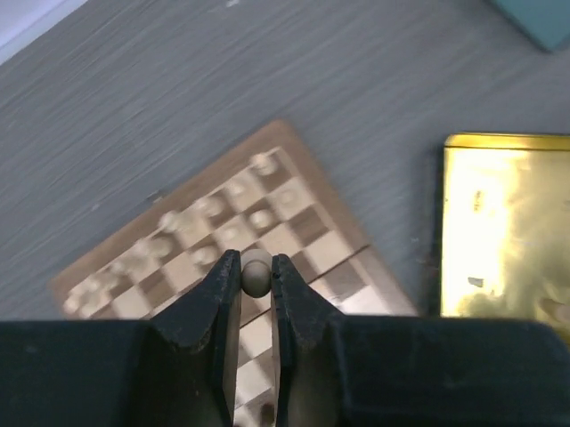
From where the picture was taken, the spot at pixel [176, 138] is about 40 centimeters away.
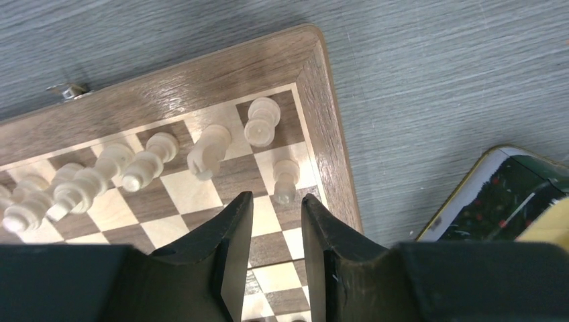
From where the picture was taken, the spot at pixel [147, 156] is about 14 centimeters away.
